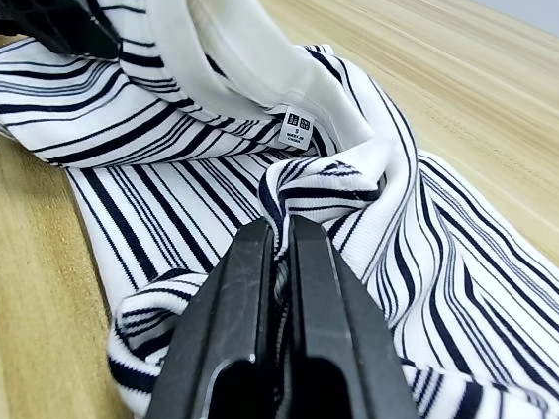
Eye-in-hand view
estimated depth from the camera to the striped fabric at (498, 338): 10.6 cm
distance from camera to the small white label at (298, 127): 13.7 cm
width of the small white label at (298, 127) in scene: 1.5 cm
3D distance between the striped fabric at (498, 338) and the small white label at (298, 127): 11.2 cm
